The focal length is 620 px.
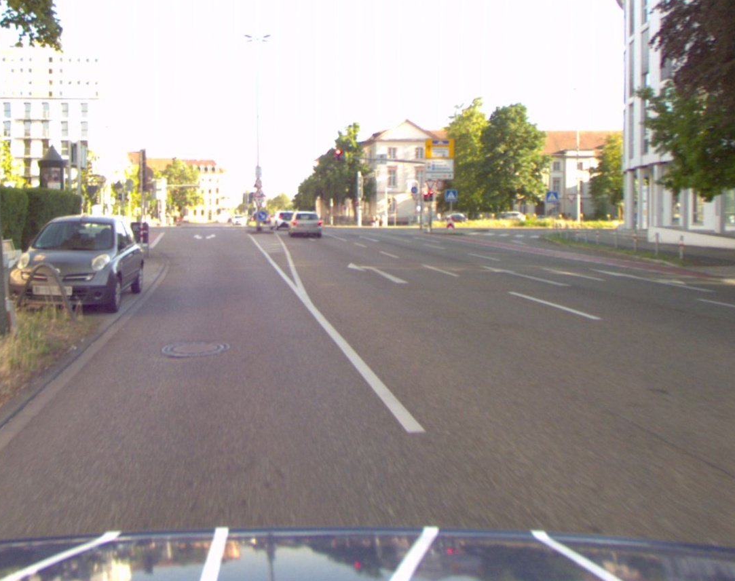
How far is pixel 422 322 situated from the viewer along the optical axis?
9469mm

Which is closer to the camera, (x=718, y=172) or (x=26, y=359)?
(x=26, y=359)

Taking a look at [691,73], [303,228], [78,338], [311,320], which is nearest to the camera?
[78,338]

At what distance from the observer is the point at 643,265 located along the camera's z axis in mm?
23258

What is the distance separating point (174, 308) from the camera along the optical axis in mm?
10546

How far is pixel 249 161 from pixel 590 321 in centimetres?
3693

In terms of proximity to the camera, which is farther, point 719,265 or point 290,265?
point 719,265

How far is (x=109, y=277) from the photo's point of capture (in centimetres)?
872

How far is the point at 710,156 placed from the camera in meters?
23.2

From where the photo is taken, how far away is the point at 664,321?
1070 centimetres

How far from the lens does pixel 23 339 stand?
6.65 meters

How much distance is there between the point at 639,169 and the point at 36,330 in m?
37.4

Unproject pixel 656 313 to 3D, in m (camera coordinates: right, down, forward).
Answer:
(4.37, 0.28, 11.45)

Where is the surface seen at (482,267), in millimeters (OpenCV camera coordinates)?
(3018, -780, 19472)

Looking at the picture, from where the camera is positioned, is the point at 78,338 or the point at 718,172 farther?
the point at 718,172

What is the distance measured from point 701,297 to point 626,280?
2.99 metres

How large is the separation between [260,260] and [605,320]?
12091mm

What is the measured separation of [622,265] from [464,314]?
46.7ft

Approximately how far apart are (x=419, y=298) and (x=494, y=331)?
122 inches

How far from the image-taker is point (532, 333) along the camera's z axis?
29.8 ft

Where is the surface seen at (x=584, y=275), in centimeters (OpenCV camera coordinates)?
(541, -54, 1846)

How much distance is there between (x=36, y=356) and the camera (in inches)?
239

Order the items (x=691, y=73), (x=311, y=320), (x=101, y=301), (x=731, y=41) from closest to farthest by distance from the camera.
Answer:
(x=101, y=301)
(x=311, y=320)
(x=731, y=41)
(x=691, y=73)
